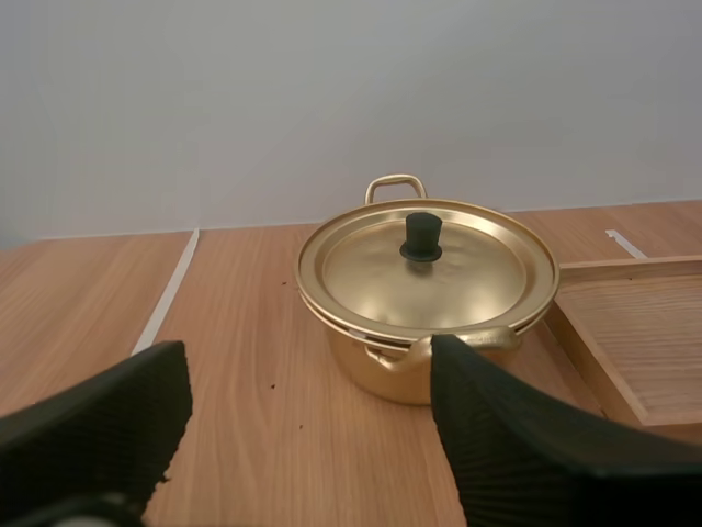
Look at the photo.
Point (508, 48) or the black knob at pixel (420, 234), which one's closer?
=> the black knob at pixel (420, 234)
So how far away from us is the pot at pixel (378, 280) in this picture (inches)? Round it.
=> ~10 inches
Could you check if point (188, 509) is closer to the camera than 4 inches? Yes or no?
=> no
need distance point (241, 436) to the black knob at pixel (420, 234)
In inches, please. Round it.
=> ~7 inches
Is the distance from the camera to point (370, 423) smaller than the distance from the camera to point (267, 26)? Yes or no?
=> yes
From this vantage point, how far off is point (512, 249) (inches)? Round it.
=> ~12 inches
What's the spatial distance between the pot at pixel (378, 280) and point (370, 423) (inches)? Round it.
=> ~3 inches
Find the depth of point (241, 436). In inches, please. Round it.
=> ~10 inches
